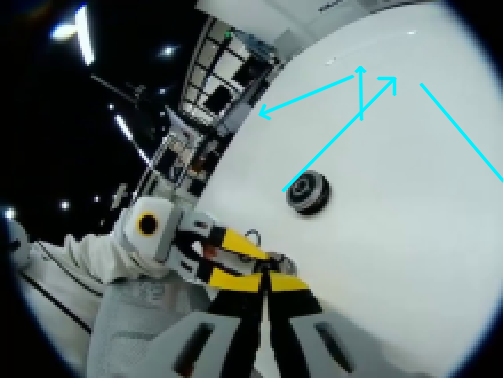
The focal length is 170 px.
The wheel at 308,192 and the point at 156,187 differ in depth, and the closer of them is the wheel at 308,192.
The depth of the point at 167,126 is 465 centimeters.
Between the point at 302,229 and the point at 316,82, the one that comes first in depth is the point at 302,229.
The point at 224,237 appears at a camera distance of 15 centimeters.
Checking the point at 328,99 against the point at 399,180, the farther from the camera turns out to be the point at 328,99.
